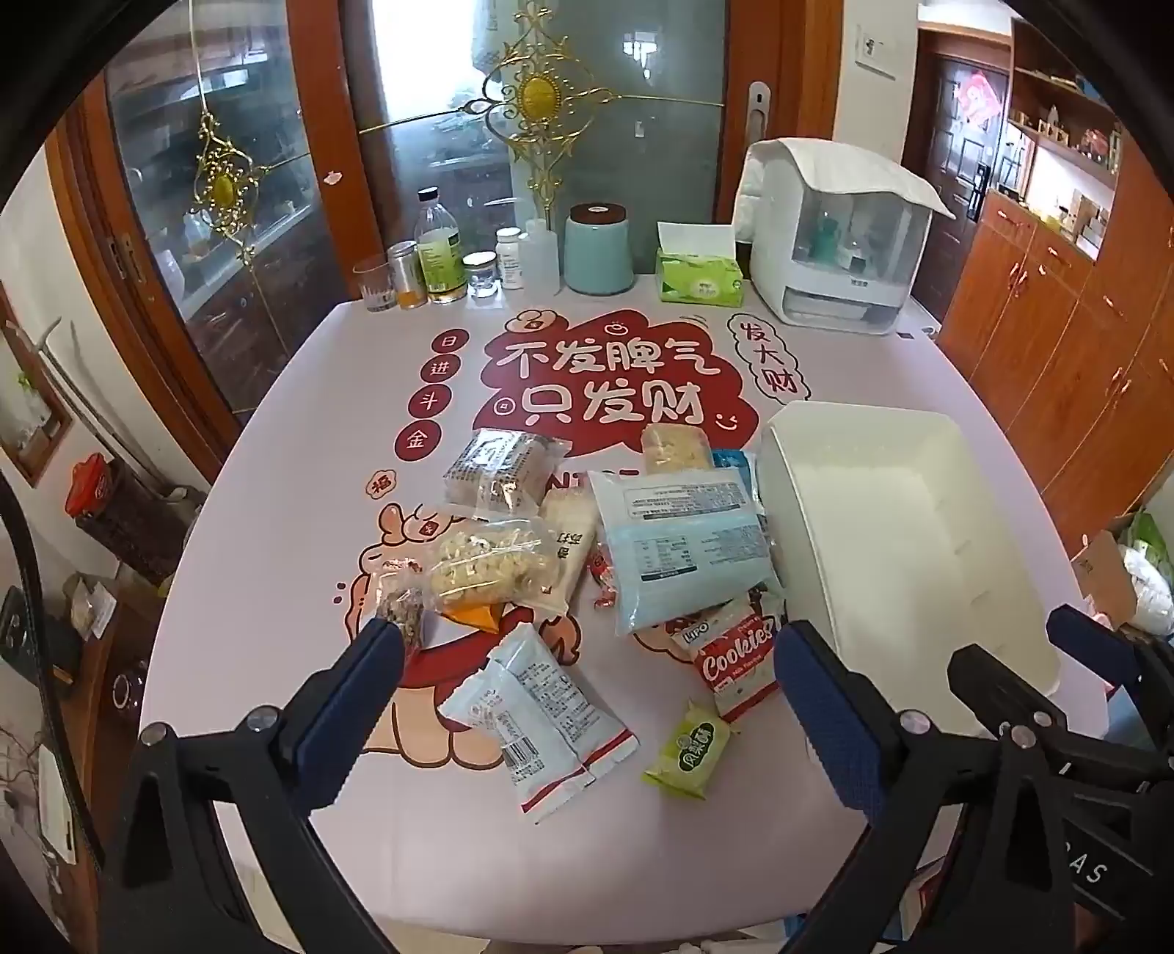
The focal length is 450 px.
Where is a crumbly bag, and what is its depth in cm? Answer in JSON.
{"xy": [478, 564], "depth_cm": 32.9}
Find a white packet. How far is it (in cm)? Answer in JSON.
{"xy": [596, 737], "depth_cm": 27.8}
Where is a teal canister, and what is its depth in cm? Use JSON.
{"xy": [596, 256], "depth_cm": 61.7}
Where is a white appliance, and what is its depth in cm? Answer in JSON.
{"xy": [833, 220], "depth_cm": 47.6}
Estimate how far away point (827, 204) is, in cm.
45.6
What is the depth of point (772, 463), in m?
0.366
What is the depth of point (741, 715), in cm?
29.7
